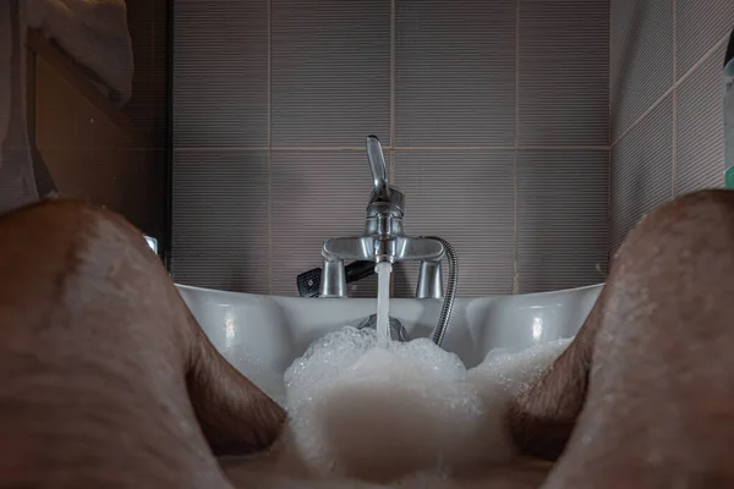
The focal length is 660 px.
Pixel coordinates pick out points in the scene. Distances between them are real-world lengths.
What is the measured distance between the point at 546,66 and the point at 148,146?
2.47 feet

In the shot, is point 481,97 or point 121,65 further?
point 481,97

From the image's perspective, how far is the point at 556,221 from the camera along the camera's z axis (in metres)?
1.23

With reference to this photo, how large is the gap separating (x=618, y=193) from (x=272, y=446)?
2.95ft

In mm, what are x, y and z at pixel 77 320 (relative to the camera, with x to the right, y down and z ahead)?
(-123, 33, 279)

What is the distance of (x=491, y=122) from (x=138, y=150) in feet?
2.11

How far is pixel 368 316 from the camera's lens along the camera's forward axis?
99 cm

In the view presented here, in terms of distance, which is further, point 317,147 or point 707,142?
point 317,147

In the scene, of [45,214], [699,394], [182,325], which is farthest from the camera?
[182,325]

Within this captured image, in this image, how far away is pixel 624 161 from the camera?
45.3 inches

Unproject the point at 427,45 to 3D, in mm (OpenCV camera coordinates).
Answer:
(115, -377, 1246)

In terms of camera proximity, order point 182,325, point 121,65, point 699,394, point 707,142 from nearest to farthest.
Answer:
1. point 699,394
2. point 182,325
3. point 707,142
4. point 121,65

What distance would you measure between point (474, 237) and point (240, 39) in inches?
23.1

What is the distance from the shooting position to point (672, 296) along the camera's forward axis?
30 cm

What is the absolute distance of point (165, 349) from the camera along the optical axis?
323 millimetres

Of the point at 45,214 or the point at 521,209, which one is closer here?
the point at 45,214

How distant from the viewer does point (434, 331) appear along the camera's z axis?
989mm

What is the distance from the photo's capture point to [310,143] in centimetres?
125

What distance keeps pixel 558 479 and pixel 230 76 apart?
3.73ft

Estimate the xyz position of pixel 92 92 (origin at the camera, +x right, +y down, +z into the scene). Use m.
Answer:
(-0.41, -0.23, 0.97)

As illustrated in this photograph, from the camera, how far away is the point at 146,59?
1.16m

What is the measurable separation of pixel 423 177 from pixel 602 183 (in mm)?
335

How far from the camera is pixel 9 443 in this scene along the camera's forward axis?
22 cm
